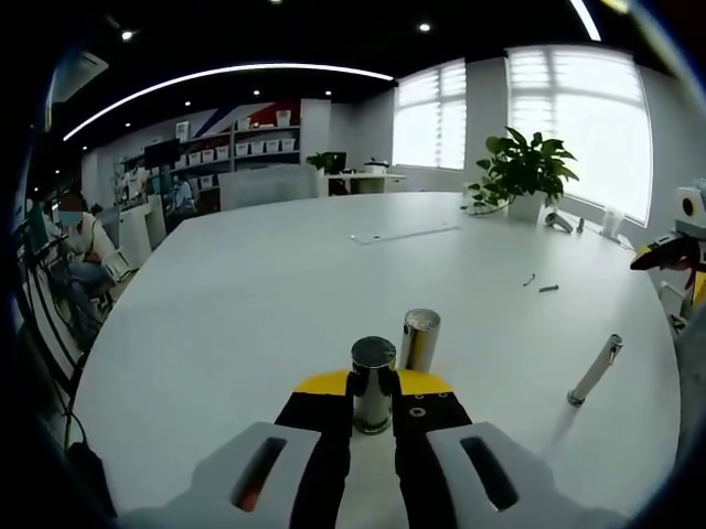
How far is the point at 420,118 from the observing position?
317.0cm

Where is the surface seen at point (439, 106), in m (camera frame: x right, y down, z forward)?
(1.049, -2.436, 2.761)

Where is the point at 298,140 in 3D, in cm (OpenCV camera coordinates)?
(-153.1, -276.3, 430.9)

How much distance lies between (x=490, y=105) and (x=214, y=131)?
16.903 ft

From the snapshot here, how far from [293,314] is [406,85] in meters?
4.527

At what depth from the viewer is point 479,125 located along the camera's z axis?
226.1cm

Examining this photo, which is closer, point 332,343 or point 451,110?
point 332,343

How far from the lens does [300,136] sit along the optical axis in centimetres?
428.5

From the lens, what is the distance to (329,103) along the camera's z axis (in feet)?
14.197

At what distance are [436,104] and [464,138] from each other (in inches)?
35.09

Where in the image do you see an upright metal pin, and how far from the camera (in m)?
[374, 356], 0.099 m

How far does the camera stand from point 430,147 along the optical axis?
10.360 ft

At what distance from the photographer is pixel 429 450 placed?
0.049 m

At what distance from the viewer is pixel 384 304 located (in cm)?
24.2

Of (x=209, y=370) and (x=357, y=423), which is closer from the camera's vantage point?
(x=357, y=423)

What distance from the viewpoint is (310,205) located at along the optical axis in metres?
0.766

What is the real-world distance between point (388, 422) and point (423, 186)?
3.681 metres

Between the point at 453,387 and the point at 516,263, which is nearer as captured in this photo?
the point at 453,387
